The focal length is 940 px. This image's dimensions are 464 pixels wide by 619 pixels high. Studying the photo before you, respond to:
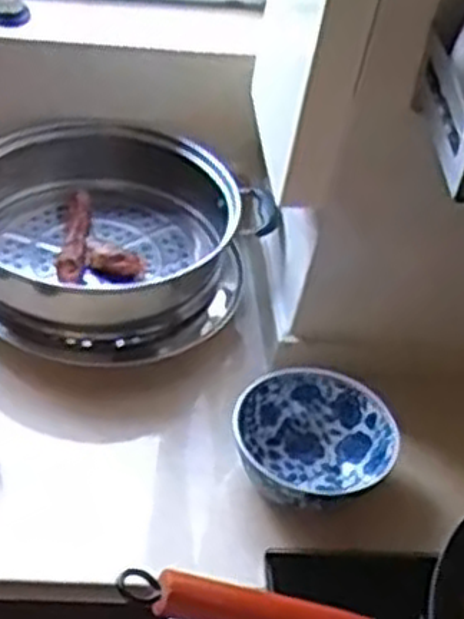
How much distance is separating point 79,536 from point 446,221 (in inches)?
22.10

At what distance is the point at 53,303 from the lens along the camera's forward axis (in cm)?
93.3

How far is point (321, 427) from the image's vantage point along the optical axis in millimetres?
905

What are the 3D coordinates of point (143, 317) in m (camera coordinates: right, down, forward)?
(-0.089, 0.009, 0.955)

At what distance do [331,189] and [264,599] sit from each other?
38.8cm

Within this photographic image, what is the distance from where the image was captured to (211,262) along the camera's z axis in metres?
0.948

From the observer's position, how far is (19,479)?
3.342 feet

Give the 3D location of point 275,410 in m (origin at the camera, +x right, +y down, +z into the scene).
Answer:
(0.041, 0.096, 0.894)

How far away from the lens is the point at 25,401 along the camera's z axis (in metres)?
0.926

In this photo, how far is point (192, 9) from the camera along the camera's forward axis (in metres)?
1.091

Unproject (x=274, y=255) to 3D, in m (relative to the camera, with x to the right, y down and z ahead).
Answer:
(0.041, -0.051, 0.990)

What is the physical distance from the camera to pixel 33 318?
3.074ft

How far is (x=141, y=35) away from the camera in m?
1.063

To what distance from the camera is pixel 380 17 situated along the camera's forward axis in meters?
0.737
